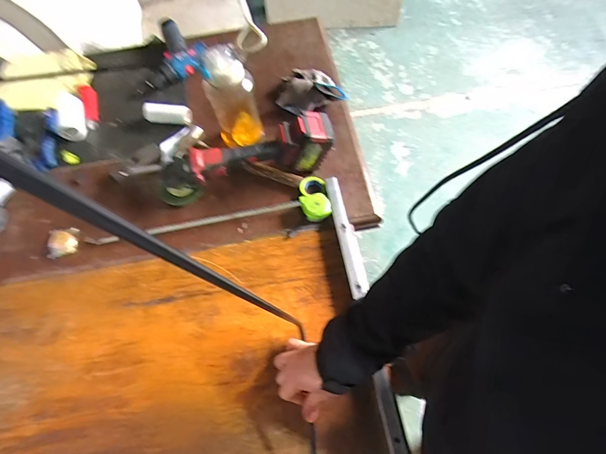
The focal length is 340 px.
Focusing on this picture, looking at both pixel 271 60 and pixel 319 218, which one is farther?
pixel 271 60

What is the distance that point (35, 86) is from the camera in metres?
1.003

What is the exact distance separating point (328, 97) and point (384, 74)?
1376 millimetres

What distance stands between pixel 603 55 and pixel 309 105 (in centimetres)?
229.1

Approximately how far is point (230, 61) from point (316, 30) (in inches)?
20.09

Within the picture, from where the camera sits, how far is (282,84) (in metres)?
0.912

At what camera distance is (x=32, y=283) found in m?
0.725

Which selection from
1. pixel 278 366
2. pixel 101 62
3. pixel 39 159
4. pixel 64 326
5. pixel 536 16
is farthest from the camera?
pixel 536 16

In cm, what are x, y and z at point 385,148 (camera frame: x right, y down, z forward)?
(42.9, -40.5, 178.8)

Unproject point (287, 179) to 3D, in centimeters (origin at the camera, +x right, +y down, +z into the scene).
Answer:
(-3.6, -10.8, 78.8)

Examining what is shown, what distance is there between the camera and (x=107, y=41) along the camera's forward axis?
178.3cm

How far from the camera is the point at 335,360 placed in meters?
0.510

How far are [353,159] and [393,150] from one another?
41.06 inches

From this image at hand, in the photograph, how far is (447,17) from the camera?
2255 millimetres

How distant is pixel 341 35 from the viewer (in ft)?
7.465

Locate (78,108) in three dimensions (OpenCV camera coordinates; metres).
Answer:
(-0.583, -0.307, 0.905)

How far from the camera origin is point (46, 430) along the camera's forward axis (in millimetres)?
606

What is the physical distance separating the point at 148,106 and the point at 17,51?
62.5cm

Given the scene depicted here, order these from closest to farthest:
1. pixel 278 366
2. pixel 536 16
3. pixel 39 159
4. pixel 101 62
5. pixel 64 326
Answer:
pixel 278 366, pixel 64 326, pixel 39 159, pixel 101 62, pixel 536 16

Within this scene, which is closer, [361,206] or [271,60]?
[361,206]

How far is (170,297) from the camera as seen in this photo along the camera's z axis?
0.696 meters

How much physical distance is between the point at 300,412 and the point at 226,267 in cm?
30.8

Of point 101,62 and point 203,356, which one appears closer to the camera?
point 203,356
